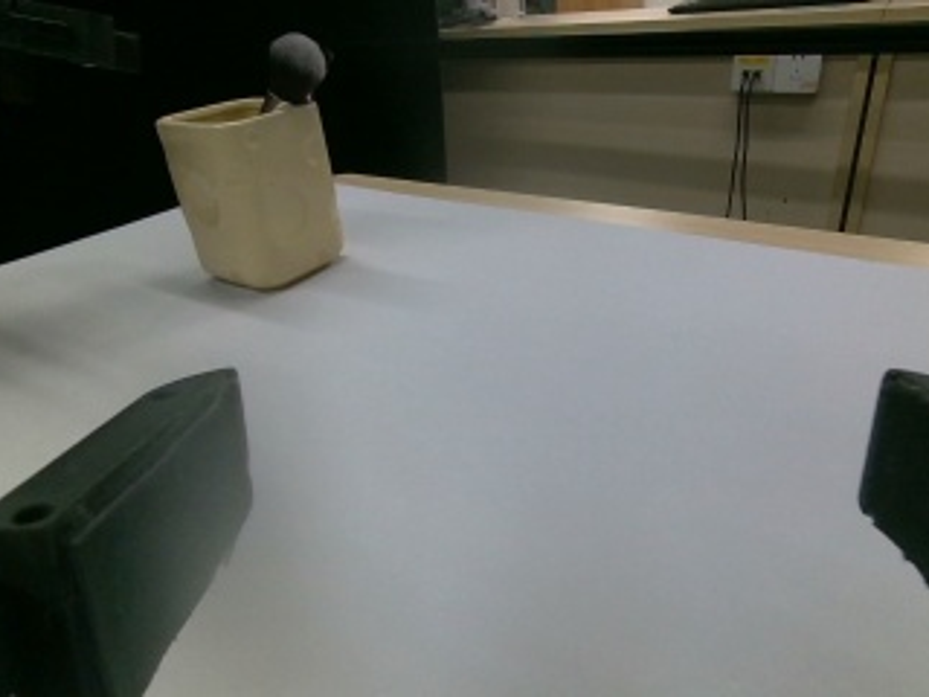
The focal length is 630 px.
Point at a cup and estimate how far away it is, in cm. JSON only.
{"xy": [245, 155], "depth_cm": 37.0}
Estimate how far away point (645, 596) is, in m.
0.191
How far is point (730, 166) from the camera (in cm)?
143.1
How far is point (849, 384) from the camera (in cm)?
27.5
